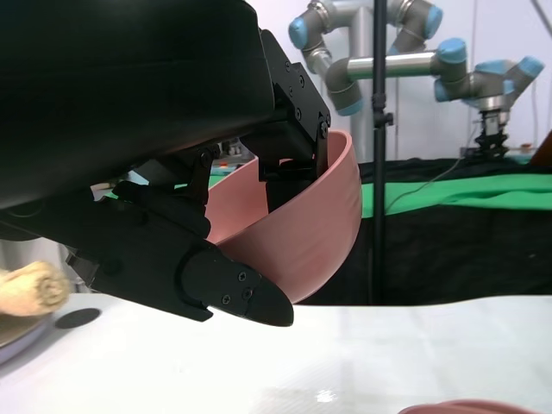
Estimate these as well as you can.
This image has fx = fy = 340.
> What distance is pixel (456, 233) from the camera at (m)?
0.672 meters
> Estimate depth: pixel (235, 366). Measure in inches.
14.1 inches
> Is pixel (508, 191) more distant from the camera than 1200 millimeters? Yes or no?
No
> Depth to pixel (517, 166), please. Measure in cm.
97.0 centimeters
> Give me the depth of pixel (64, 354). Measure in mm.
373 millimeters
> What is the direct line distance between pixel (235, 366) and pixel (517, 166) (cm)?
99.1 centimeters
